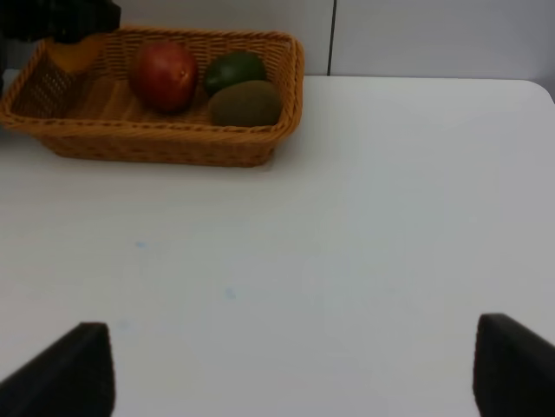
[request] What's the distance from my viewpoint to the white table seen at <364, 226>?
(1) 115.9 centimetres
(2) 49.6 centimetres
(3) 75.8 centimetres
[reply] (2) 49.6 centimetres
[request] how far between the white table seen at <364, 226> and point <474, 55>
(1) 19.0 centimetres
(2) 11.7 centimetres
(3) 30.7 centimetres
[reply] (3) 30.7 centimetres
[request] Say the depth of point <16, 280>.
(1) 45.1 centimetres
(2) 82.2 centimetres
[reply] (1) 45.1 centimetres
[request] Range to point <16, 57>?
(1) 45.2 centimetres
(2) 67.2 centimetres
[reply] (2) 67.2 centimetres
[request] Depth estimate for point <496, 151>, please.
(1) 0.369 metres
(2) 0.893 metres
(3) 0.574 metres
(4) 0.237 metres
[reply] (3) 0.574 metres
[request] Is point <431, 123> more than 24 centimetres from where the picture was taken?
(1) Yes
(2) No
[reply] (1) Yes
